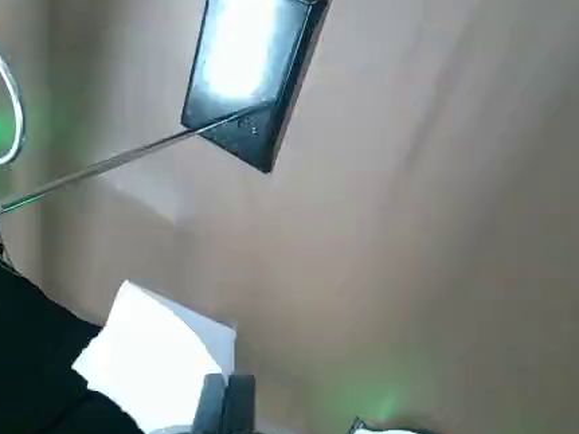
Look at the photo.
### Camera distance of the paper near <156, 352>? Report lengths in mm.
Estimated at 180 mm.

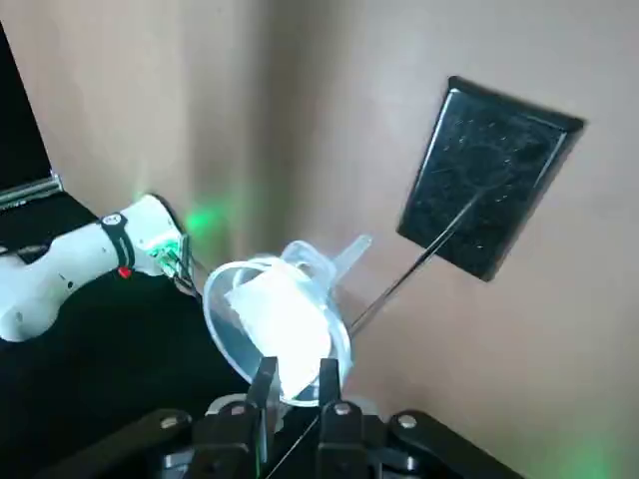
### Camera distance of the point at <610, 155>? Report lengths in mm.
Estimated at 353 mm.

